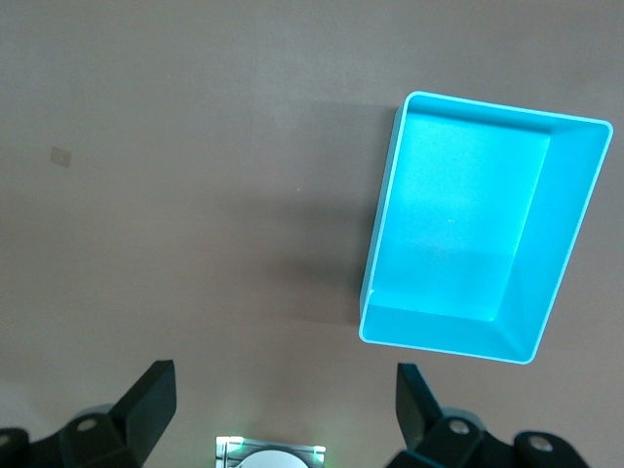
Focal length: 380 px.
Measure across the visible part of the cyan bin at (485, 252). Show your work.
Actual size ≈ 32.0 cm
Edges: (458, 353), (507, 107)
Apparent size = √((507 - 458)² + (353 - 107)²) = 251 px
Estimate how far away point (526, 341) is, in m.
0.512
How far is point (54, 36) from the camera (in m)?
0.507
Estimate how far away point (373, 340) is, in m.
0.500
